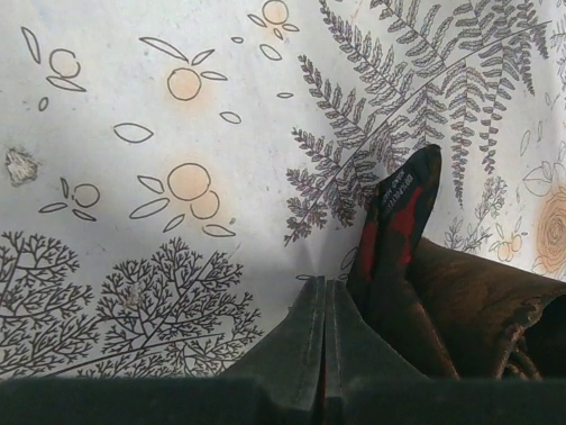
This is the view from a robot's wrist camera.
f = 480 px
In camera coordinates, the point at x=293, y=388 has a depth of 0.070 metres.
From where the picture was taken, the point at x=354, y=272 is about 0.154 metres away.
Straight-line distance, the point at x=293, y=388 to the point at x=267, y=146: 0.081 metres.
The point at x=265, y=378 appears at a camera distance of 0.076 metres.
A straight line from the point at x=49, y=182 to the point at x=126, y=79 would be 0.029 metres long.
